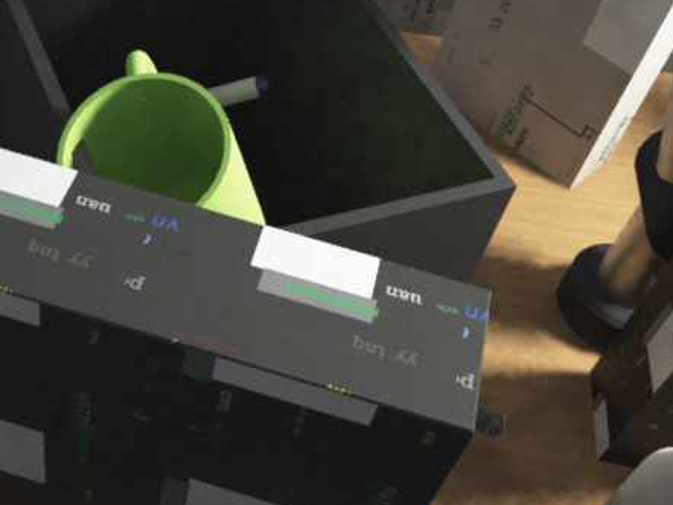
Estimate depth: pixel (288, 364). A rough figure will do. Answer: 306mm
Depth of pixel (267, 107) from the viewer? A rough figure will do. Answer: 714mm
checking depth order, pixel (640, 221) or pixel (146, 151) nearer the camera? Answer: pixel (146, 151)
